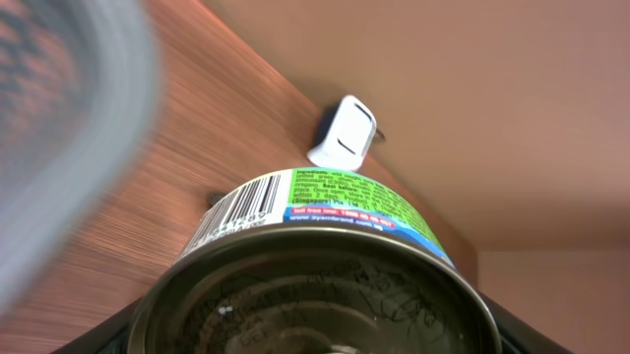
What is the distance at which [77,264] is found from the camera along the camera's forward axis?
323 millimetres

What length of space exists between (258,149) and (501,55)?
399 mm

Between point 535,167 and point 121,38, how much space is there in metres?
0.771

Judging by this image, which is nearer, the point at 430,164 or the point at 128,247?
the point at 128,247

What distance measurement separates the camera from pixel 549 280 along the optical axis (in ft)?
3.044

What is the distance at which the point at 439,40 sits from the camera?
48.2 cm

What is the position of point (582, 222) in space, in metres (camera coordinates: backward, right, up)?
(-0.795, 0.672, -0.114)

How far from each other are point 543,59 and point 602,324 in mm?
751

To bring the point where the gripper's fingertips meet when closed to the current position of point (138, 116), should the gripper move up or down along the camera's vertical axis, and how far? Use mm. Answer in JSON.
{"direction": "up", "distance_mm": 58}

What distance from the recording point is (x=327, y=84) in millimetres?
611

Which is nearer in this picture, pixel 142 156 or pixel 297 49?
pixel 142 156

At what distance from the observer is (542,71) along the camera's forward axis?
0.482 meters

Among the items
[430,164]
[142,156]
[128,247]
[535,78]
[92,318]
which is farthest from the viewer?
[430,164]

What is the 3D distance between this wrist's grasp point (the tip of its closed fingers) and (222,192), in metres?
0.383

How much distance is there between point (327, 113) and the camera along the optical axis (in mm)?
619

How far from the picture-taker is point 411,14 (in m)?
0.458

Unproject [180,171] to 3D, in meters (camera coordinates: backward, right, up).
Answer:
(-0.418, -0.177, 0.008)

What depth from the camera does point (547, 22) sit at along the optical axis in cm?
41.7

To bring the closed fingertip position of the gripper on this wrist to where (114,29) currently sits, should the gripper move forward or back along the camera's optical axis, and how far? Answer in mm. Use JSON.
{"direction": "forward", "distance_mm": 29}

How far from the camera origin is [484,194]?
31.30 inches

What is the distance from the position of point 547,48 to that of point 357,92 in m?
0.299

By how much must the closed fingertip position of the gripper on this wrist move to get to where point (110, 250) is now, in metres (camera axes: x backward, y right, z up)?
(-0.251, -0.223, -0.046)

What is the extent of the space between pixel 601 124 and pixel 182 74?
685 mm

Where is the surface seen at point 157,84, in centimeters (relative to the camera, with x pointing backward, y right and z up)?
(-42.0, -20.9, 12.4)

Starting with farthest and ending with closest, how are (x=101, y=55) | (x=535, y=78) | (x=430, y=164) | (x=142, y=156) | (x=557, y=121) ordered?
(x=430, y=164)
(x=557, y=121)
(x=535, y=78)
(x=142, y=156)
(x=101, y=55)

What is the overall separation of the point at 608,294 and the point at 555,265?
0.132m
